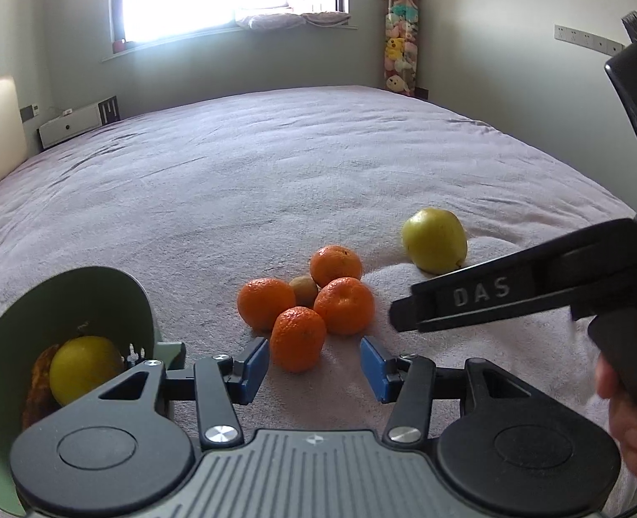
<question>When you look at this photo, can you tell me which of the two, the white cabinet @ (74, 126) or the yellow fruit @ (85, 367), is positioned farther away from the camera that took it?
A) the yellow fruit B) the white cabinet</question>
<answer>B</answer>
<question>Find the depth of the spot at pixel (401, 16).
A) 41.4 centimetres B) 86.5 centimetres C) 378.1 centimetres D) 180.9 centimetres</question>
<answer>D</answer>
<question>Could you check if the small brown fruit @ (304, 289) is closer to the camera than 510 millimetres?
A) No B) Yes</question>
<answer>B</answer>
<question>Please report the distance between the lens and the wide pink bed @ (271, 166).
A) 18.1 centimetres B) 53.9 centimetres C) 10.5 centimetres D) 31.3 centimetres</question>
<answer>B</answer>
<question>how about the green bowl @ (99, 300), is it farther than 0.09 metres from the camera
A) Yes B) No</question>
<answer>A</answer>
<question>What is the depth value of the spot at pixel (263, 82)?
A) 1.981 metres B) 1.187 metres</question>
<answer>A</answer>
